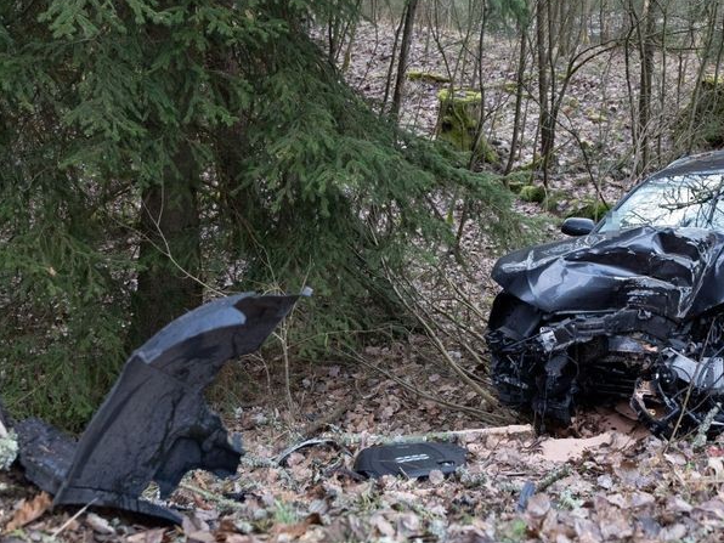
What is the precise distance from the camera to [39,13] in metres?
6.26

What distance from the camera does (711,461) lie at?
4.29 metres

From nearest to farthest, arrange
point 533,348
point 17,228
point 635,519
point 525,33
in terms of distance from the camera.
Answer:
point 635,519
point 533,348
point 17,228
point 525,33

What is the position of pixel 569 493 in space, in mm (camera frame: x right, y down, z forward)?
(932, 997, 4015)

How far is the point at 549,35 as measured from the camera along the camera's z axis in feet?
36.3

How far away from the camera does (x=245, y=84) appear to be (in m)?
6.30

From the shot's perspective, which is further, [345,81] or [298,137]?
[345,81]

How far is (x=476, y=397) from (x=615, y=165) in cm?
595

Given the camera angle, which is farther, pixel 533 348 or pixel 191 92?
pixel 191 92

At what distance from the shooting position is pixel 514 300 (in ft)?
18.7

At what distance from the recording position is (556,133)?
13041 mm

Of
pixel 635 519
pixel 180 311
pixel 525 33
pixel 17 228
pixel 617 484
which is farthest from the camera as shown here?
pixel 525 33

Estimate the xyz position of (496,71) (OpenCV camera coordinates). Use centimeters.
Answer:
(225, -335, 1483)

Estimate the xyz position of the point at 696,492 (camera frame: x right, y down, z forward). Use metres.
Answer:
(1.47, 0.97, 3.87)

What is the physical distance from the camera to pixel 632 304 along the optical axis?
16.5 feet

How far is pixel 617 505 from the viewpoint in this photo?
379cm

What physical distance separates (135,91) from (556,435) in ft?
11.3

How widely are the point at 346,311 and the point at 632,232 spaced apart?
2.54m

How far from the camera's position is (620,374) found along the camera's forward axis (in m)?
5.24

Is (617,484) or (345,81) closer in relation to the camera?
(617,484)

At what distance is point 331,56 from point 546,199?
501cm

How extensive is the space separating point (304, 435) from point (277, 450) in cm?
41

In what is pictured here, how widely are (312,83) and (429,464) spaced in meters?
3.07
